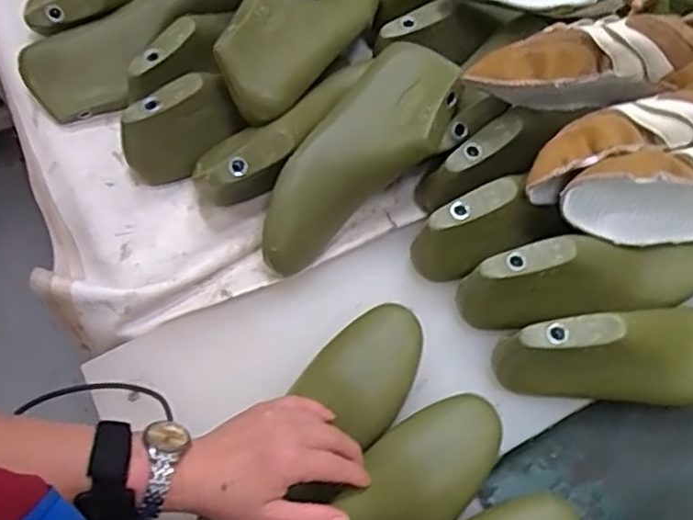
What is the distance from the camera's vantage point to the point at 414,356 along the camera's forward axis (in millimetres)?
576

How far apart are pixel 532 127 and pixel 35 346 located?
4.105ft

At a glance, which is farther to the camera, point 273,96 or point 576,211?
point 273,96

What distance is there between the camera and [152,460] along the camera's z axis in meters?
0.433

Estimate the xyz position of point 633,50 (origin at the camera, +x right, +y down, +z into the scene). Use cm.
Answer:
(23.5, -17.2, 54.4)

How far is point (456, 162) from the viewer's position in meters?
0.595

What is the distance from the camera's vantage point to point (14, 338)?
4.840 feet

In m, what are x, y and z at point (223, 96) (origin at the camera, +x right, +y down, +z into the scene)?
(-0.115, -0.152, 0.629)

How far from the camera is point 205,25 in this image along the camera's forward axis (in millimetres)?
662

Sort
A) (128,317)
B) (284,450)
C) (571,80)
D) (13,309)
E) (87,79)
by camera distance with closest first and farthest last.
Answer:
(284,450) < (571,80) < (128,317) < (87,79) < (13,309)

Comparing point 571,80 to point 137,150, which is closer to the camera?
point 571,80

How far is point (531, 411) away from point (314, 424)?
8.35 inches

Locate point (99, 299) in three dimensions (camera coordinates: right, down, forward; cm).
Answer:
(-21.5, 3.4, 59.0)

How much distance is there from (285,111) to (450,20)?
198 mm

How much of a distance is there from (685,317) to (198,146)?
1.532 feet

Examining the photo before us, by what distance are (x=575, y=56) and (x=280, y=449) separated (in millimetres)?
380

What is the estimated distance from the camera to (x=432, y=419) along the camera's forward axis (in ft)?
1.775

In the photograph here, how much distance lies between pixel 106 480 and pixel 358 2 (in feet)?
1.644

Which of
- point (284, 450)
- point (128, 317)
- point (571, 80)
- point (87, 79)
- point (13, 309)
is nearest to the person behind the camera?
point (284, 450)

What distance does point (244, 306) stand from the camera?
621 millimetres

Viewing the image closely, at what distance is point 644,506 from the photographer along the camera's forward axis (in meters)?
0.592

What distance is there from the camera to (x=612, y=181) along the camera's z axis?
1.709 feet
